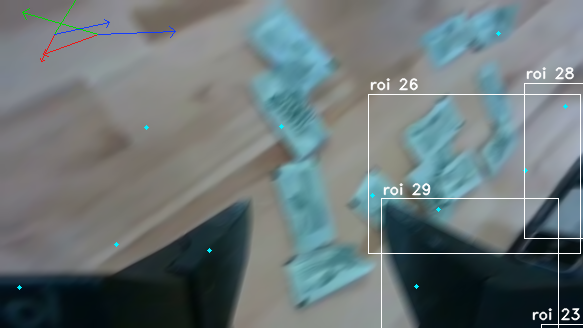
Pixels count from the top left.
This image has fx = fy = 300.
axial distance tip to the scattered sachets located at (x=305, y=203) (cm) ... 9
